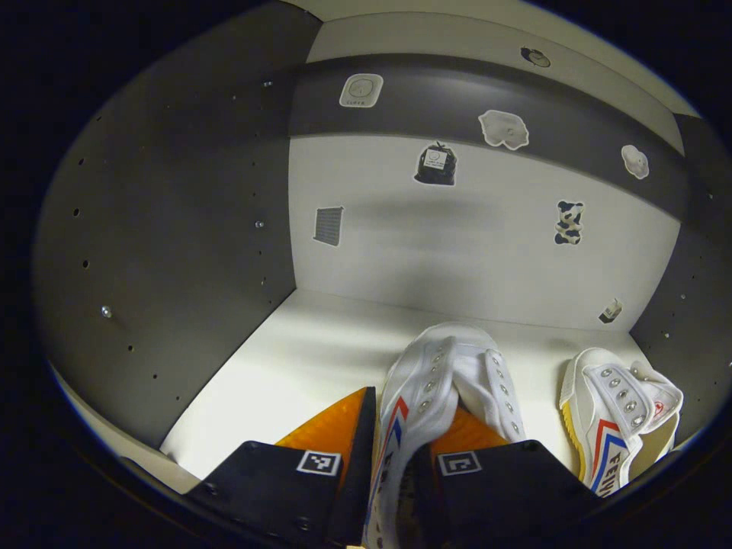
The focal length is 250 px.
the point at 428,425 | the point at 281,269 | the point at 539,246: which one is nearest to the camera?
the point at 428,425

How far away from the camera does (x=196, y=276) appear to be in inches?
5.62

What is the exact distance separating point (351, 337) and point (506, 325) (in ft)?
0.586

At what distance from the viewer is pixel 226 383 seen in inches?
6.35

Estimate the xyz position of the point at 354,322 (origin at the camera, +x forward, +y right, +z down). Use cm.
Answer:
(25.3, -1.3, 5.7)

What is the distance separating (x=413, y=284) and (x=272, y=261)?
0.151 metres

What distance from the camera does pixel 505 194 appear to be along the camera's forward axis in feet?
0.577

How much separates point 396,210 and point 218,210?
153 millimetres

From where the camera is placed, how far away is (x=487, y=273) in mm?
224

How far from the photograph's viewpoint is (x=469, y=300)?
249 millimetres

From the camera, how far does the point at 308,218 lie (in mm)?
246

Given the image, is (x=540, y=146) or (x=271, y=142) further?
(x=271, y=142)

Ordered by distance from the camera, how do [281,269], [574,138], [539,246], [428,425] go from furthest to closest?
[281,269] → [539,246] → [574,138] → [428,425]

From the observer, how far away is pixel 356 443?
74 millimetres

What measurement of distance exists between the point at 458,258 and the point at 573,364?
0.533ft

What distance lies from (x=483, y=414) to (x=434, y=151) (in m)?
0.211

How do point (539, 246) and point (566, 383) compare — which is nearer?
point (566, 383)

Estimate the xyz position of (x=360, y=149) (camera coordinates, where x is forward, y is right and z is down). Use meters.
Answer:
(0.190, -0.008, -0.126)

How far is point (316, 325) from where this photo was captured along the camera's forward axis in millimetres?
245

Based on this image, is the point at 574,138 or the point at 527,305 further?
the point at 527,305

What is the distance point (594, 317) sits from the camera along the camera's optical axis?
0.669 feet

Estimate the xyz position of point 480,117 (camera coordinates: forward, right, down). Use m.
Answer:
(0.143, 0.088, -0.147)

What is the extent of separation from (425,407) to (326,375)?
0.360ft
